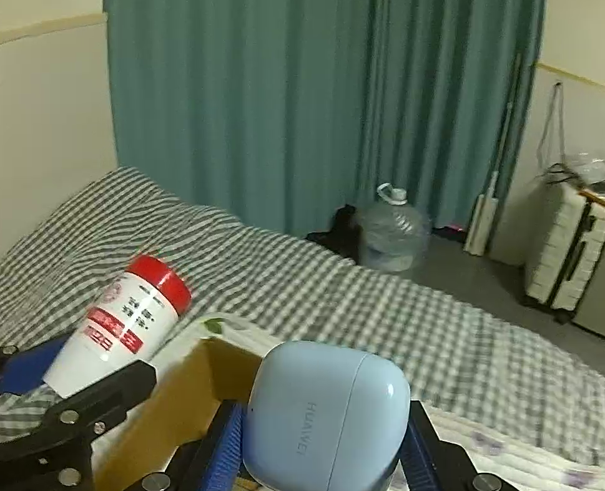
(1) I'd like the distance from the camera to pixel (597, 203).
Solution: 127.8 centimeters
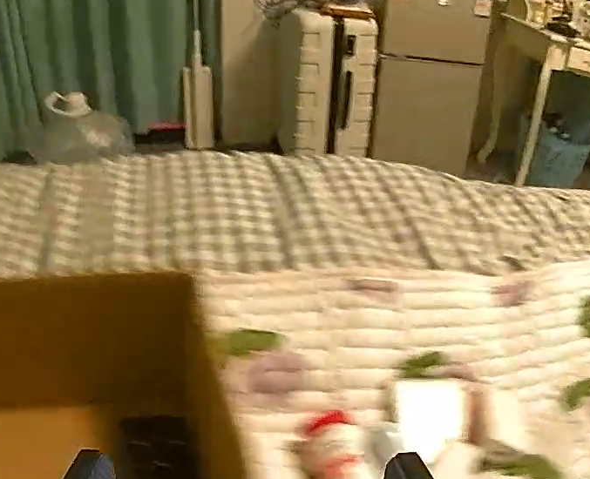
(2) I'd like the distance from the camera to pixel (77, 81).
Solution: 203.3 centimeters
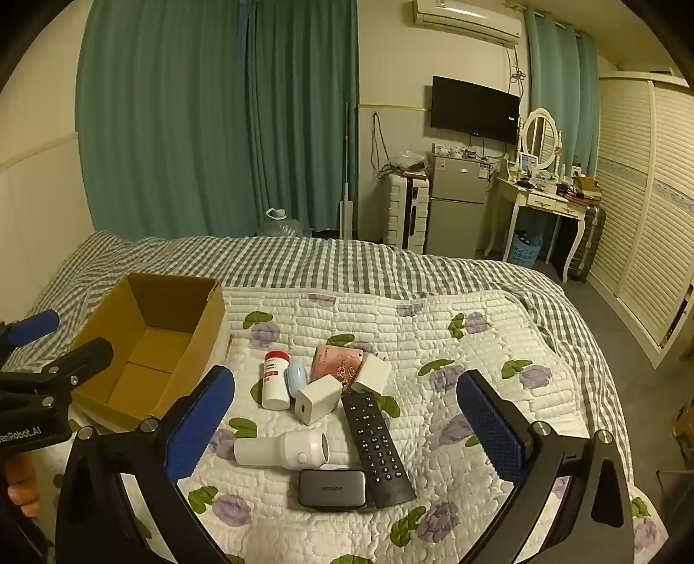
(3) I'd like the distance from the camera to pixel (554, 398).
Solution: 21.9 centimeters
